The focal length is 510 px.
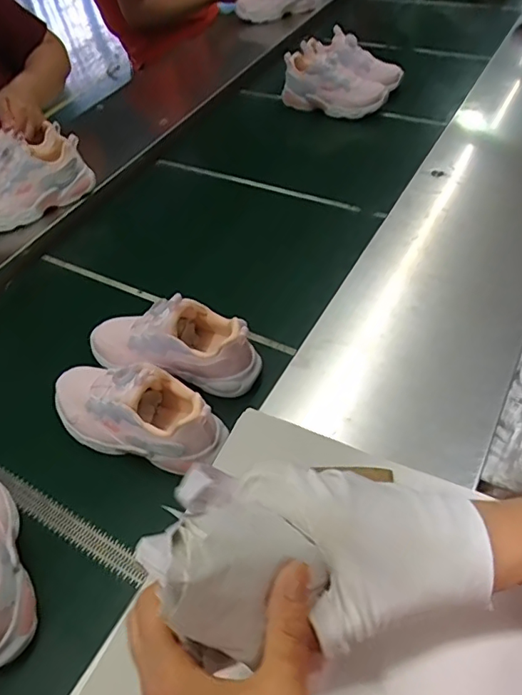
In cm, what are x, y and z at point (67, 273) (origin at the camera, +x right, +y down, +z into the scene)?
(-30.9, -11.9, 81.4)

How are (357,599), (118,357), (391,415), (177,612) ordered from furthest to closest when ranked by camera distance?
(118,357), (391,415), (357,599), (177,612)

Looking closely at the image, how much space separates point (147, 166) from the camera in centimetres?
104.7

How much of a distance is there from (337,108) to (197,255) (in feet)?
1.36

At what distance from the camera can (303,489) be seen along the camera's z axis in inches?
10.66

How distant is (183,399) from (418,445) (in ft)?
0.84

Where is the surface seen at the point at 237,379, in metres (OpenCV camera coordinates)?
(-0.029, 0.039, 0.615)

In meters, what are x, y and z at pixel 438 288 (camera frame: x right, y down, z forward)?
(0.236, -0.078, 0.680)

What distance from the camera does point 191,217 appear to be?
3.519 ft

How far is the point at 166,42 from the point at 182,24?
88 millimetres

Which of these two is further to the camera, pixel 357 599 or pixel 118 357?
pixel 118 357

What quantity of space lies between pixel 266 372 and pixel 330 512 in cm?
38.5

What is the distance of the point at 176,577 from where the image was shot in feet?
0.69

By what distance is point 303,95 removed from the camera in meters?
1.03

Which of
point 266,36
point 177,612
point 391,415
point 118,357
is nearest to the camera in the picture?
point 177,612

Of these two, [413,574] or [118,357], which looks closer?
[413,574]

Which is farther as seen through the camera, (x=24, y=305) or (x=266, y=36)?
(x=266, y=36)

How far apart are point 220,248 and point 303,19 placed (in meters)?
0.73

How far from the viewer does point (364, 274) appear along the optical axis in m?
0.69

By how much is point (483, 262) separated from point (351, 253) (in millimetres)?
190

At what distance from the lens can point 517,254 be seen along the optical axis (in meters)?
0.70

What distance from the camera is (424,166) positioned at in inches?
33.00

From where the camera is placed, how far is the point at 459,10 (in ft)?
4.21
